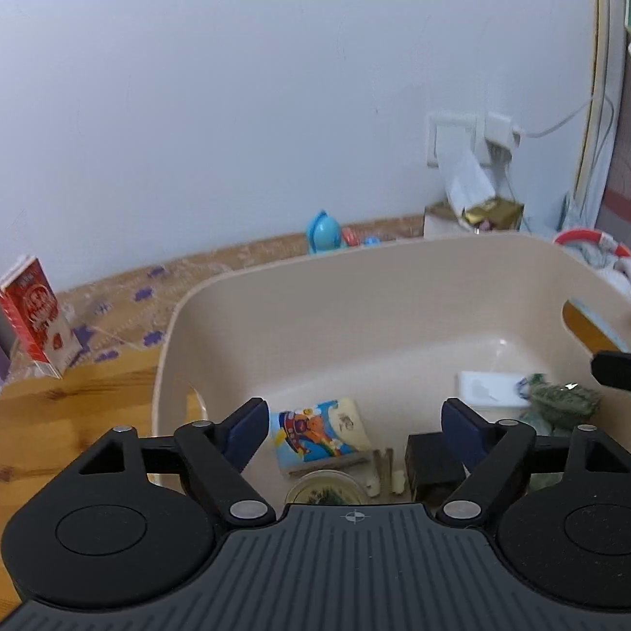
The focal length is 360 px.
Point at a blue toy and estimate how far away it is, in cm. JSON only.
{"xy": [323, 233], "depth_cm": 42.5}
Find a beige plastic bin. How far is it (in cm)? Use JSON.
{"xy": [382, 327], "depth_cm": 29.8}
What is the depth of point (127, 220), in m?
0.44
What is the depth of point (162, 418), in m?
0.14
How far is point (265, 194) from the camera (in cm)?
49.7
